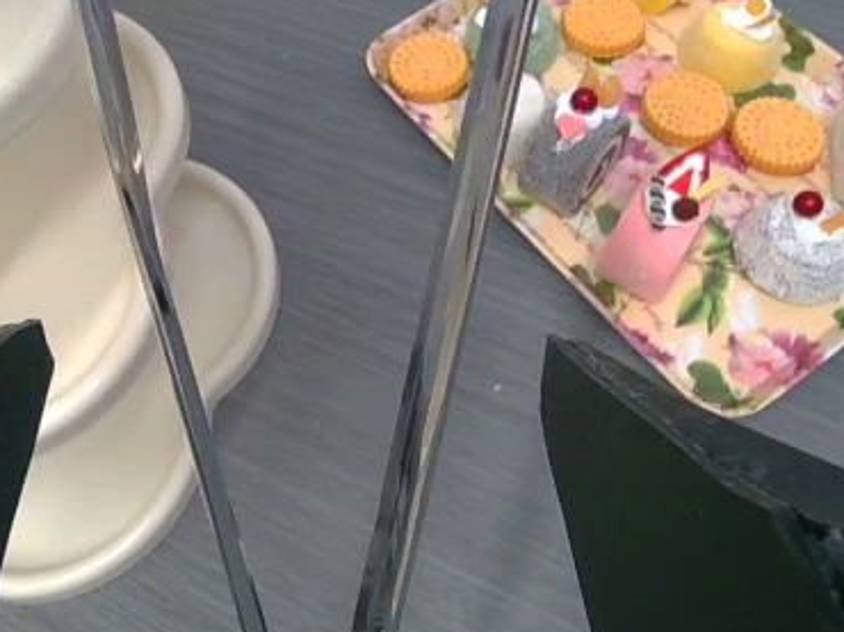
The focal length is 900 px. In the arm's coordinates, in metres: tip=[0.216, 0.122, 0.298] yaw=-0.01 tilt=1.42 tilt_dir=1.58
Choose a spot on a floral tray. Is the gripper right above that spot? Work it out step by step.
Floral tray: at (728, 347)
Where the gripper would land: (382, 619)
Gap right in the image: about 0.174 m
Gap up in the image: about 0.120 m
Image right, in the arm's axes = (cos(yaw), sin(yaw)) = (cos(-0.01), sin(-0.01)) = (1.000, -0.010)
Image up, in the arm's axes = (-sin(yaw), cos(yaw)) = (0.010, 1.000)
Move = gap right * image right + gap up * image up = 0.174 * (1.000, -0.010) + 0.120 * (0.010, 1.000) = (0.175, 0.118) m
Target = tip + move = (0.216, 0.122) + (0.175, 0.118) = (0.391, 0.240) m
Distance to move = sqrt(0.175^2 + 0.118^2) = 0.211 m
Lined up (within 0.02 m)? 0.211 >= 0.02, so no
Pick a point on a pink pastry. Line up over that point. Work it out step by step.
Pink pastry: at (644, 256)
Where the gripper would land: (382, 619)
Gap right in the image: about 0.132 m
Gap up in the image: about 0.153 m
Image right, in the arm's axes = (cos(yaw), sin(yaw)) = (cos(-0.01), sin(-0.01)) = (1.000, -0.010)
Image up, in the arm's axes = (-sin(yaw), cos(yaw)) = (0.010, 1.000)
Move = gap right * image right + gap up * image up = 0.132 * (1.000, -0.010) + 0.153 * (0.010, 1.000) = (0.134, 0.152) m
Target = tip + move = (0.216, 0.122) + (0.134, 0.152) = (0.350, 0.274) m
Distance to move = sqrt(0.134^2 + 0.152^2) = 0.203 m
Lined up to begin with (within 0.02 m)? 0.203 >= 0.02, so no
